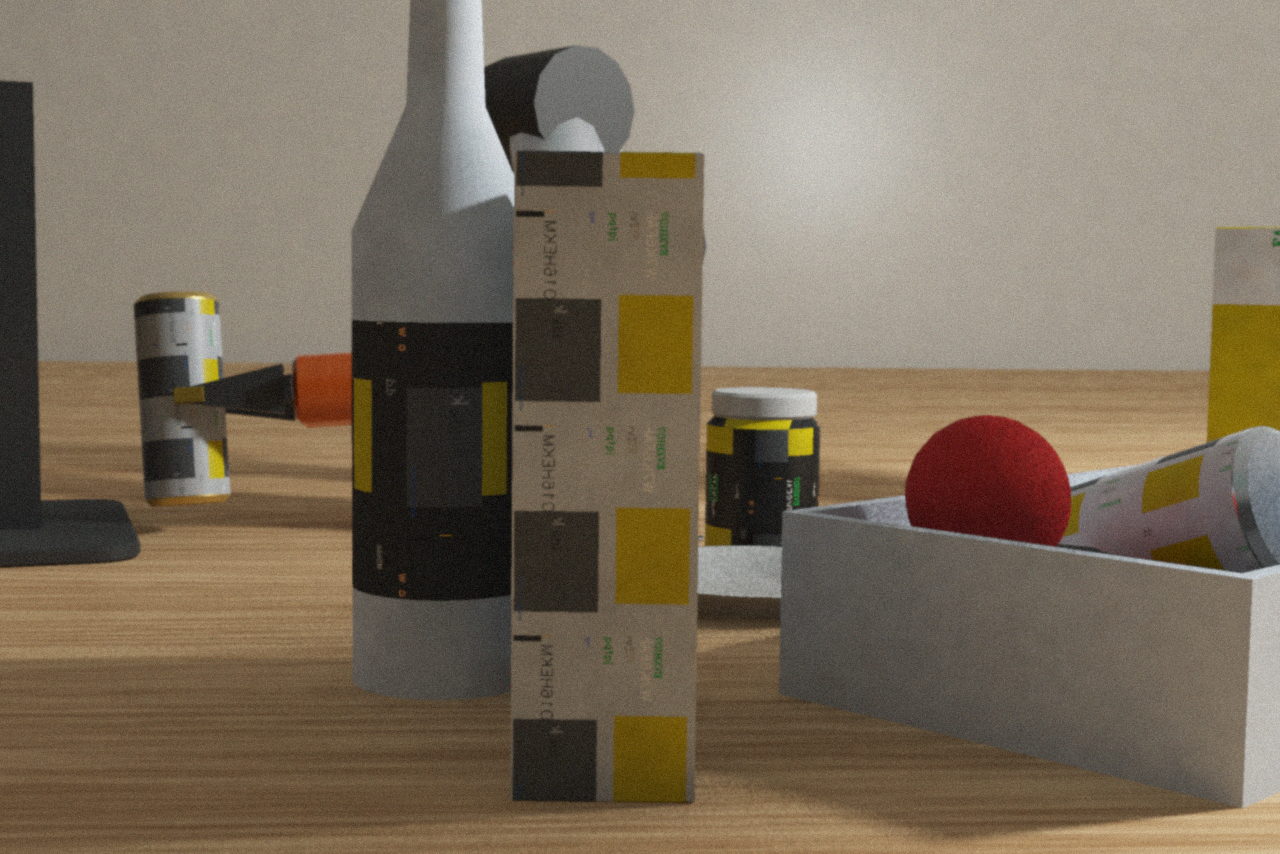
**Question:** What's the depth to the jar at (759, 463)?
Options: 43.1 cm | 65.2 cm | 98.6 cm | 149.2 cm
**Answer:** 98.6 cm

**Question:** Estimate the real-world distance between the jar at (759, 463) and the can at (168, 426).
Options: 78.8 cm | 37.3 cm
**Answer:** 37.3 cm

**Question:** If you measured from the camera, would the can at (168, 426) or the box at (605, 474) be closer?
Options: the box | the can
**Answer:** the box

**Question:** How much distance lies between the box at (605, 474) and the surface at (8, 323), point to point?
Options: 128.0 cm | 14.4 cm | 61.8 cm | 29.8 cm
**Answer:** 61.8 cm

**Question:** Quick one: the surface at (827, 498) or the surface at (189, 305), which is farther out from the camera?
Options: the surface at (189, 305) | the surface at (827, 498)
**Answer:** the surface at (827, 498)

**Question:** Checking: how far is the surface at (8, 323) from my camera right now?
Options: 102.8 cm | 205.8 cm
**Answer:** 102.8 cm

